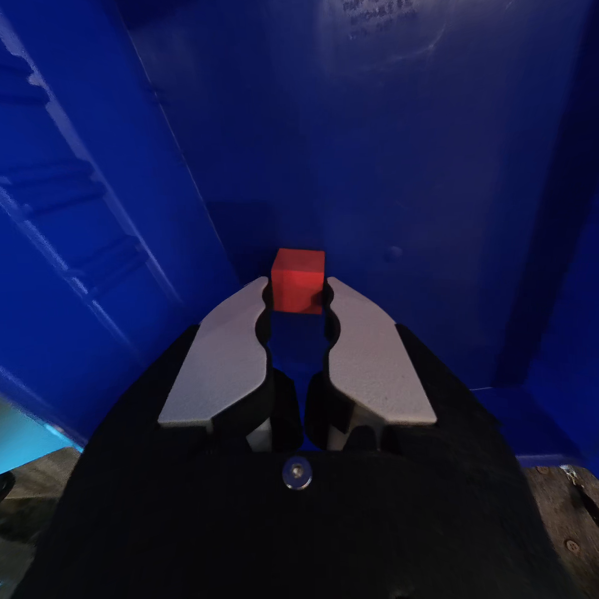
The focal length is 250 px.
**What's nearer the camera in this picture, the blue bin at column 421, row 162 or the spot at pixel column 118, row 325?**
spot at pixel column 118, row 325

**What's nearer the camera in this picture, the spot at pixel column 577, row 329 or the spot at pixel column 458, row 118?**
spot at pixel column 458, row 118

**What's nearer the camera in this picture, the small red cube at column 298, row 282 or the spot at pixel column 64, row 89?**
spot at pixel column 64, row 89

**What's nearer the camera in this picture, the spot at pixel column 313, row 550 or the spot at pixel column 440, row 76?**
spot at pixel column 313, row 550

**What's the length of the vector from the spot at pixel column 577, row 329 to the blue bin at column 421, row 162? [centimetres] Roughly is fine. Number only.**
13

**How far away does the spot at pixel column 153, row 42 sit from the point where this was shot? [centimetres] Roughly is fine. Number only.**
10

